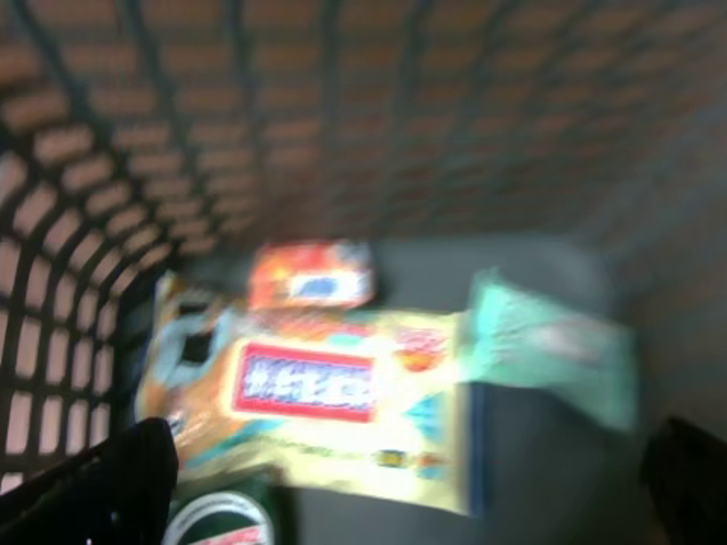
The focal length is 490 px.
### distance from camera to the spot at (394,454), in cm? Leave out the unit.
29.8

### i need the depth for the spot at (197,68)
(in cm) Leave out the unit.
20.9

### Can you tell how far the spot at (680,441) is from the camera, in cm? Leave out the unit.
7.8

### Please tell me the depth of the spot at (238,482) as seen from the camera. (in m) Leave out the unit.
0.288

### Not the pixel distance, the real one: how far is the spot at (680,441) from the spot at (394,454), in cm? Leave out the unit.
23.7

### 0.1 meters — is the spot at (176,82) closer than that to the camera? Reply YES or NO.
NO

